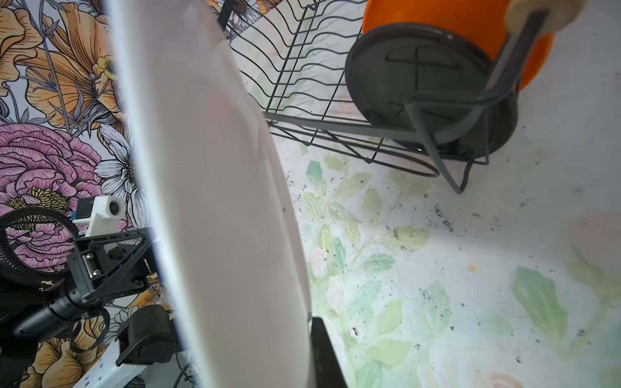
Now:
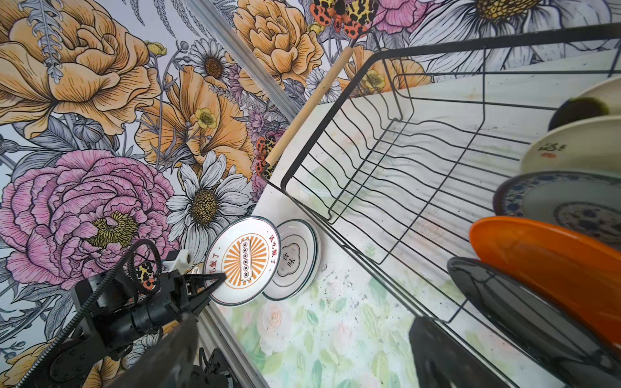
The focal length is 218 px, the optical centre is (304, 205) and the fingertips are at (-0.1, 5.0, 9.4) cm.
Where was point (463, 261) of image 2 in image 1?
[360, 49]
